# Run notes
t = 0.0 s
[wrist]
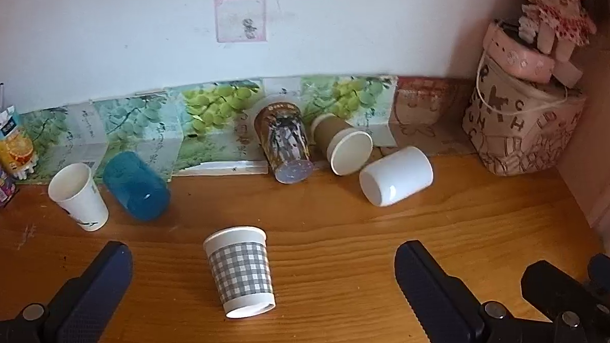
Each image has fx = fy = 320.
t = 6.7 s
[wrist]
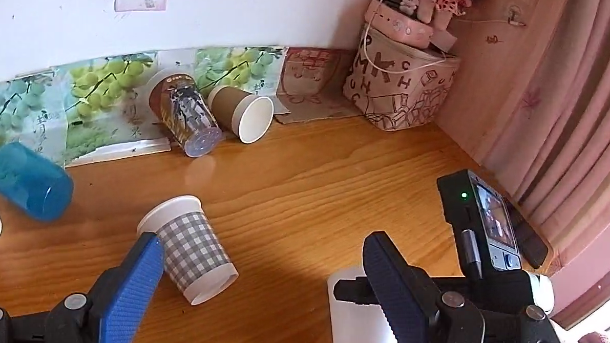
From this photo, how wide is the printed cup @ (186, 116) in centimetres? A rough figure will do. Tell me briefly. Looks like 7 cm.
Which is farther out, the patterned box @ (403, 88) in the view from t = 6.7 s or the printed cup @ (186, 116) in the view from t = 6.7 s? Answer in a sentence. The patterned box is further.
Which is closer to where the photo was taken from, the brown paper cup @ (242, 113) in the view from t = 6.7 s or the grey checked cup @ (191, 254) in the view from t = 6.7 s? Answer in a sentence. The grey checked cup sits closer.
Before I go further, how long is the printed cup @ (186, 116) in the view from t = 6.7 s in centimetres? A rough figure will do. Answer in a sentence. It measures roughly 13 cm.
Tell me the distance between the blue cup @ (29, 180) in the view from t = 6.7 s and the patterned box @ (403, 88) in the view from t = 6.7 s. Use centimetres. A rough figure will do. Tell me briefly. Around 58 cm.
